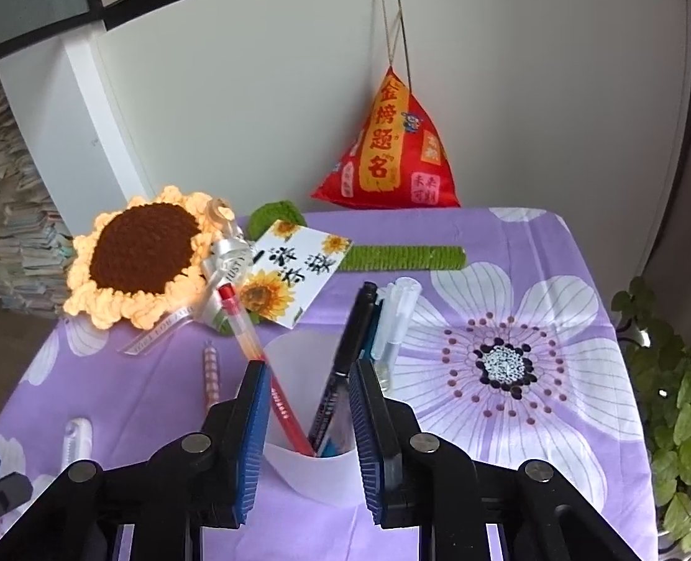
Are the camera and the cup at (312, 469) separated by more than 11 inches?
No.
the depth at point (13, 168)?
Around 71.1 centimeters.
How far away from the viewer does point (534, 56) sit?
45.3 centimeters, roughly.
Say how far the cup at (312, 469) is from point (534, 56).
Roughly 59.5 centimeters.
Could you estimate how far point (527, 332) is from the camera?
Its depth is about 28.6 centimeters.
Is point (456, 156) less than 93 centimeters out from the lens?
Yes.
